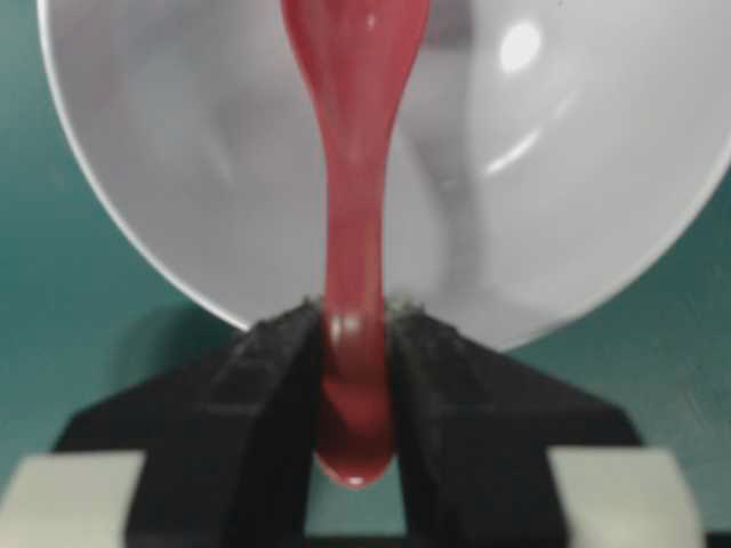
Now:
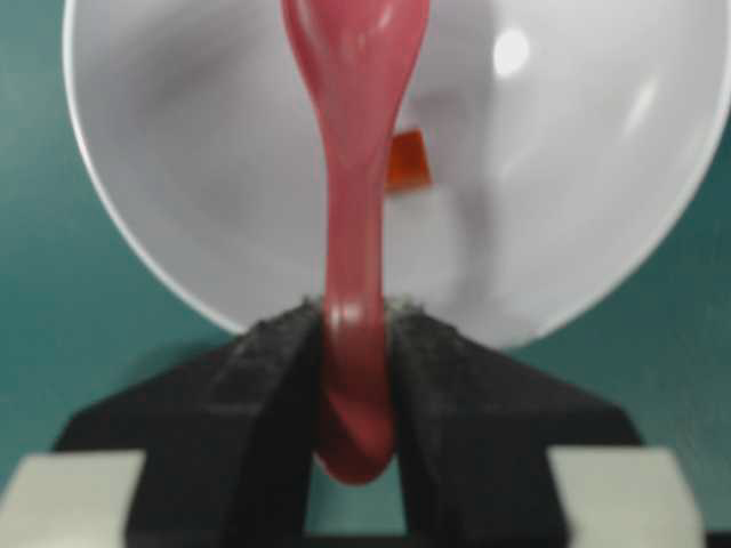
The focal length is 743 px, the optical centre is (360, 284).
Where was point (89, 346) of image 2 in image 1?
[79, 312]
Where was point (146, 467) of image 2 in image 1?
on the gripper
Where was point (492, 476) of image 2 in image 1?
on the gripper
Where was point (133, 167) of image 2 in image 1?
[119, 141]
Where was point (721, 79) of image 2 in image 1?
out of view
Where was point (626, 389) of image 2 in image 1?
[626, 358]
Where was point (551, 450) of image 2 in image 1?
on the gripper
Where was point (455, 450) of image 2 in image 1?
on the gripper
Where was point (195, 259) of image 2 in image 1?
[189, 240]
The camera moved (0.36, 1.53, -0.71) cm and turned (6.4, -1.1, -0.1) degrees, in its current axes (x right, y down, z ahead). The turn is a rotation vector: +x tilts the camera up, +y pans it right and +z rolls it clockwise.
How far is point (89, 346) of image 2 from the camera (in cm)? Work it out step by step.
In image 1: (79, 312)
Lens distortion: small
Corrected for the turn = (79, 312) rotated by (-6.4, 1.1, 0.1) degrees = (92, 395)
Shift in y = 395 − 346 = 49 px
Pixels from centre = 395 − 284 = 111 px
Depth = (focal length × move down − pixels from centre × move ahead) / shift = (743 × 1.53 − 111 × (-0.71)) / 49 = (1136.79 − (-78.81)) / 49 = 1215.6 / 49 = 24.8 cm
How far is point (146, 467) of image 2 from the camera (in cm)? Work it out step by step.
In image 1: it moves with the camera, so can't triangulate
Depth ≈ 7.6 cm
